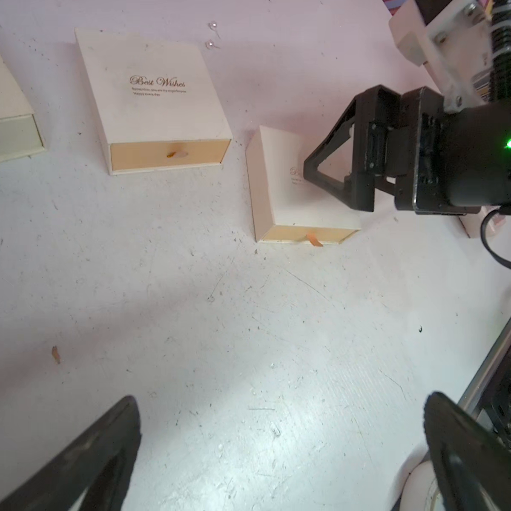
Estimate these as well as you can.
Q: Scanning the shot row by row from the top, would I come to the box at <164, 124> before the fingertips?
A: yes
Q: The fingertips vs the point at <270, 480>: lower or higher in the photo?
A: higher
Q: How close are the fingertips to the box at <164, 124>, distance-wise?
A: roughly 195 millimeters
